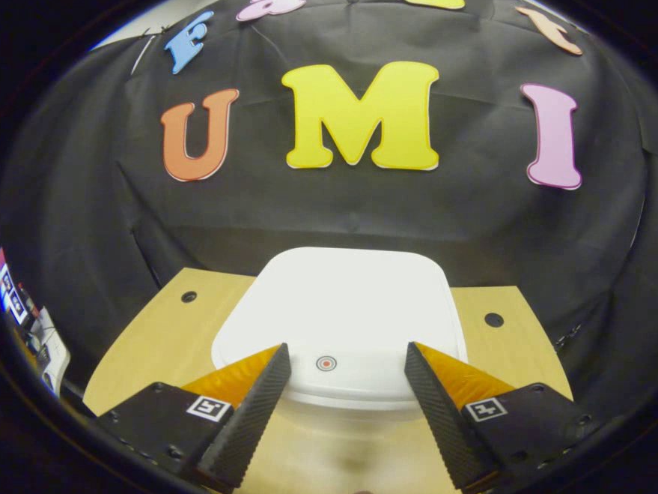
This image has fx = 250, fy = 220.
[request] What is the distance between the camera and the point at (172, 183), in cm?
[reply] It's roughly 61.5 cm from the lens.
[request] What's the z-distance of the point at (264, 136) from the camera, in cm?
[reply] Roughly 50.2 cm.
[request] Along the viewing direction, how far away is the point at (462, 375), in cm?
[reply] I'd say 9.2 cm.
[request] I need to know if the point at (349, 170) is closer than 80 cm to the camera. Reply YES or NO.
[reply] YES
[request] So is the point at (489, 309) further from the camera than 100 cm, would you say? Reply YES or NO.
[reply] NO
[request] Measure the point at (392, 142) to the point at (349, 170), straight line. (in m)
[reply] Around 0.118 m, point to point.
